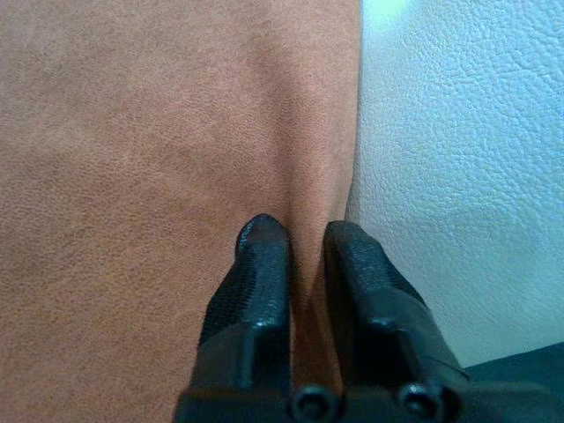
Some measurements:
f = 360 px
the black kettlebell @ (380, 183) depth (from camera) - not in view
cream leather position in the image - (459, 132)
